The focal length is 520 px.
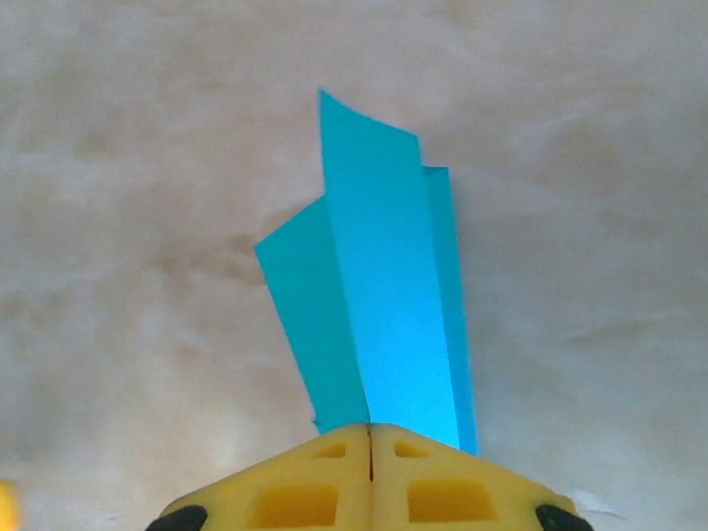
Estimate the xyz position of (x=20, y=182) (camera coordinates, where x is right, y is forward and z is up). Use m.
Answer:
(-0.165, 0.257, 0.041)

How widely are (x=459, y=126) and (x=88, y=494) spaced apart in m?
0.21

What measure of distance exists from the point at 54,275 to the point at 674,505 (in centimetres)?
25.3

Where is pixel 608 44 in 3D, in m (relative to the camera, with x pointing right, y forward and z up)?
(0.078, 0.153, 0.068)

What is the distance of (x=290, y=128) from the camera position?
196mm

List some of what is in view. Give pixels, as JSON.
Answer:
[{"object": "plane", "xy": [385, 305]}]

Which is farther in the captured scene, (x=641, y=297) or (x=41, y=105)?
(x=41, y=105)

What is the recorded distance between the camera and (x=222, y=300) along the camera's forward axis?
200 millimetres

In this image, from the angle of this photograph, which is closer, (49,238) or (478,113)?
(478,113)

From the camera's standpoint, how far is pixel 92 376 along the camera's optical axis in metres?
0.22

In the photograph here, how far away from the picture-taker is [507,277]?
0.16 meters

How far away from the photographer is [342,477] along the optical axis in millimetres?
72

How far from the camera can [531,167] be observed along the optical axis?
0.16 meters

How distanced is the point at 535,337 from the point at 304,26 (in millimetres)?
143

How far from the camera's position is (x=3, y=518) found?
6.16 inches

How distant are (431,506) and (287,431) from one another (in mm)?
118

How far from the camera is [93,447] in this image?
0.22 metres
